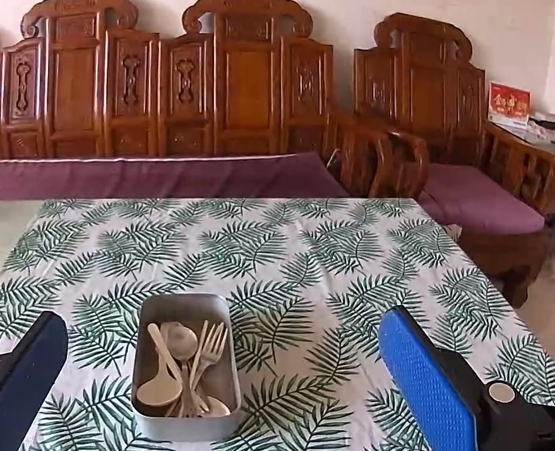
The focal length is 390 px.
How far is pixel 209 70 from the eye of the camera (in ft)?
4.64

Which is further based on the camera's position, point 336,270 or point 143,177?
point 143,177

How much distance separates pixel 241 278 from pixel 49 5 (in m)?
1.40

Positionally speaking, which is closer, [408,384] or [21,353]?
[21,353]

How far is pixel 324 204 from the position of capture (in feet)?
3.12

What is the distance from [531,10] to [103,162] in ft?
7.39

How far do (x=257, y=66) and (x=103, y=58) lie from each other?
0.62m

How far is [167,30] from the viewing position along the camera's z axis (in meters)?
1.37

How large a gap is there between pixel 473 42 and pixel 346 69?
27.74 inches

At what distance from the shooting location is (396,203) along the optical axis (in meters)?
1.00

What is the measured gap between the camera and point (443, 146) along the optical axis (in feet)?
5.43

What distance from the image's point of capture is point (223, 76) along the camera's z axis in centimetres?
143.0

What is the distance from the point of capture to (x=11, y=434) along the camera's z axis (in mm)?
66

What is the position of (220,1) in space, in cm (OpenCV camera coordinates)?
(-20.2, -87.3, 132.6)

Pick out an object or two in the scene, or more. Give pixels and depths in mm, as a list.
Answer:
- leaf-print cloth [288,278]: 683 mm

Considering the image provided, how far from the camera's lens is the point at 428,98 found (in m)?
1.59

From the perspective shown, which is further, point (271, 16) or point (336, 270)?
point (271, 16)

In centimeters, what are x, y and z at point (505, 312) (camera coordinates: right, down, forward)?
(43.5, 16.8, 63.2)
